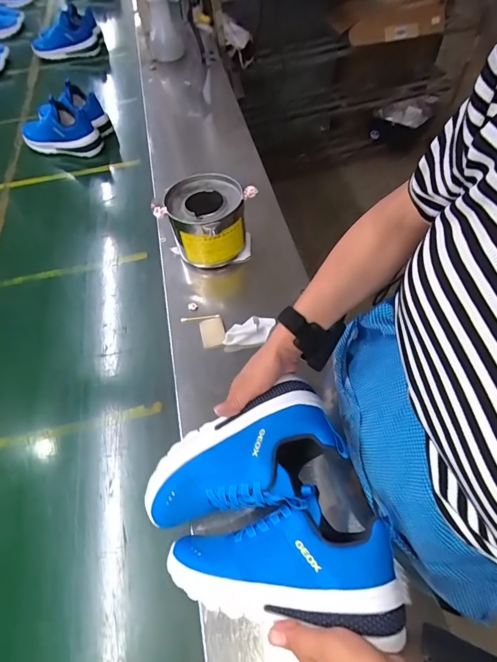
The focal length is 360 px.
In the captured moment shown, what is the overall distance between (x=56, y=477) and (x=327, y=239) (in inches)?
52.05

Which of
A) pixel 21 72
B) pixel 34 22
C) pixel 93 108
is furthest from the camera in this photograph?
pixel 34 22

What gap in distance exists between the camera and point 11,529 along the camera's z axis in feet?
1.661

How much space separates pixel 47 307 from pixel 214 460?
46.5cm

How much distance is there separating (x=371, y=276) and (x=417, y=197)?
0.097 metres

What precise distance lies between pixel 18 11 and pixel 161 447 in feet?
6.443

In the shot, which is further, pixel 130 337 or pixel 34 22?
pixel 34 22

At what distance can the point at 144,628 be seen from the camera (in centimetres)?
42.7

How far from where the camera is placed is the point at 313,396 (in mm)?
419

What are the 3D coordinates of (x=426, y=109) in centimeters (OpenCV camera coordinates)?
(85.9, -106.8, 175.2)

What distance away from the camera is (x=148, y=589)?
0.448 metres

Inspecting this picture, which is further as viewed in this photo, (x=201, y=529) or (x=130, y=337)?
(x=130, y=337)

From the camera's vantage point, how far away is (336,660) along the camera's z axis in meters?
0.283

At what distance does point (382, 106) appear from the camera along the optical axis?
69.93 inches

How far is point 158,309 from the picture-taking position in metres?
0.717

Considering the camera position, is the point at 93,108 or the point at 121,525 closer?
the point at 121,525

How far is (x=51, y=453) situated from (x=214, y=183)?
0.531 meters

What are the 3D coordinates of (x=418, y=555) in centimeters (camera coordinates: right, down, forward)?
(17.5, 23.1, 37.4)

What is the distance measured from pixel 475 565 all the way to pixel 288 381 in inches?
9.70

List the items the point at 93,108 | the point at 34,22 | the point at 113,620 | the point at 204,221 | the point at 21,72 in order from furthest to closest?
the point at 34,22 → the point at 21,72 → the point at 93,108 → the point at 204,221 → the point at 113,620

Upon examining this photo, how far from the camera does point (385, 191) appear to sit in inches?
69.89

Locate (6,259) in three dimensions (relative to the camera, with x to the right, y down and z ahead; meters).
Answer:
(-0.634, -0.188, 0.954)

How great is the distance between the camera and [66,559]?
0.487m
